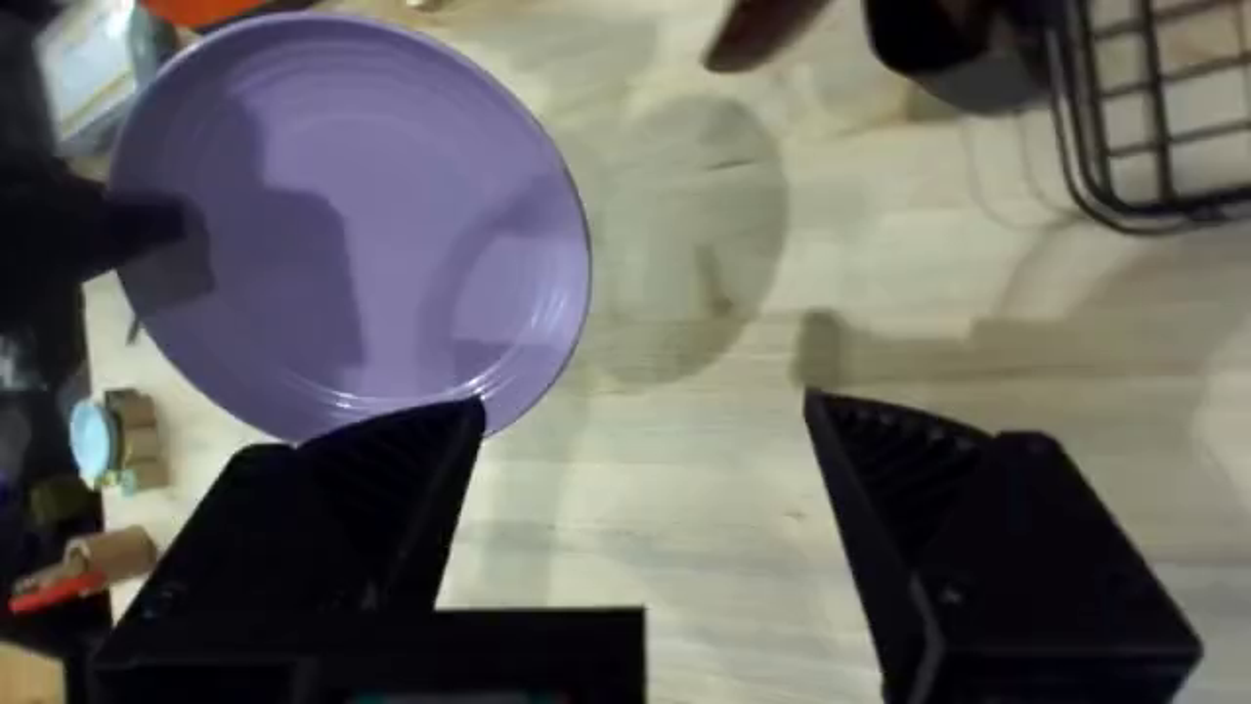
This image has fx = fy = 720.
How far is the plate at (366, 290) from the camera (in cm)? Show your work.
Physical span ≈ 15.2 cm
Edges: (189, 229), (582, 217)
Span in pixels = sqrt((582 - 189)^2 + (229 - 217)^2) = 393 px
Depth = focal length * physical span / span in pixels = 720 * 15.2 / 393 = 27.8 cm
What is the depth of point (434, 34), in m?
0.543
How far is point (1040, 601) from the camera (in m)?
0.116
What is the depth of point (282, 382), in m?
0.307
